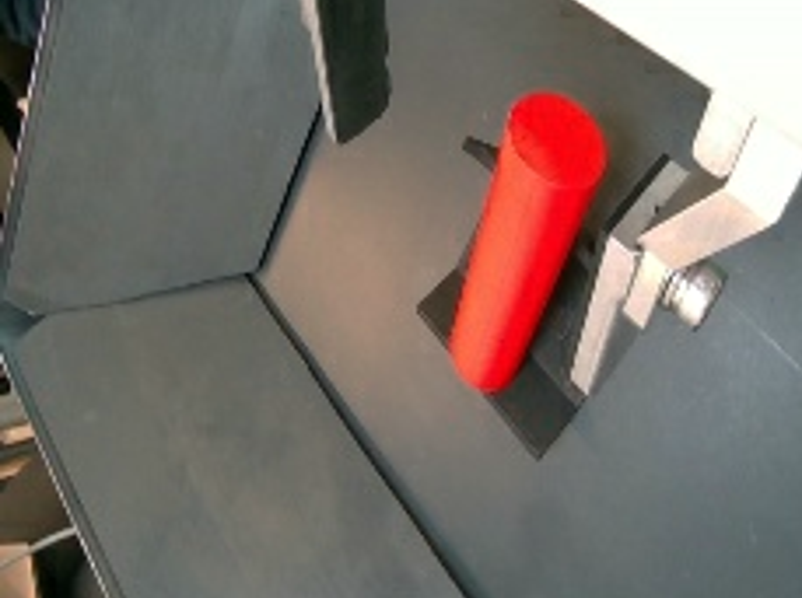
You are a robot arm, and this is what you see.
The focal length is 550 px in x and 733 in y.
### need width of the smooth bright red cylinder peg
4.6 centimetres

